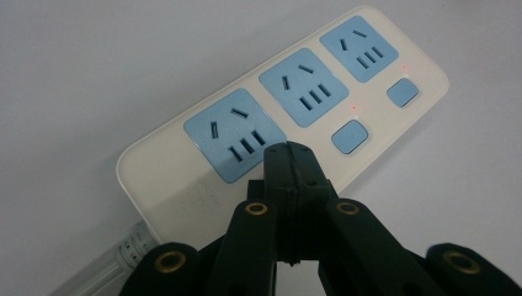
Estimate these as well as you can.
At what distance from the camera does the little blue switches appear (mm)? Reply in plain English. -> The little blue switches sit 124 mm from the camera.
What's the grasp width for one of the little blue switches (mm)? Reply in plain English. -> The width across one of the little blue switches works out to 11 mm.
